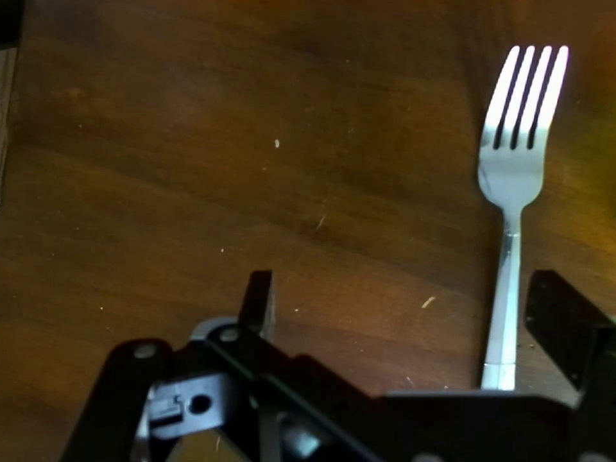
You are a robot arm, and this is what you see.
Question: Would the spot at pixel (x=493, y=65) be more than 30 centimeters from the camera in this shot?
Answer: No

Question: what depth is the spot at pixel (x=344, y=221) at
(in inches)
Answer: 8 inches

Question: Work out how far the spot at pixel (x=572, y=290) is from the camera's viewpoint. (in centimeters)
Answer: 14 centimeters

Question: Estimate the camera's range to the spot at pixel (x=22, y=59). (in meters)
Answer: 0.21 meters

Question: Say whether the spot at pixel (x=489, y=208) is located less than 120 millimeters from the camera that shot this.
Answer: No

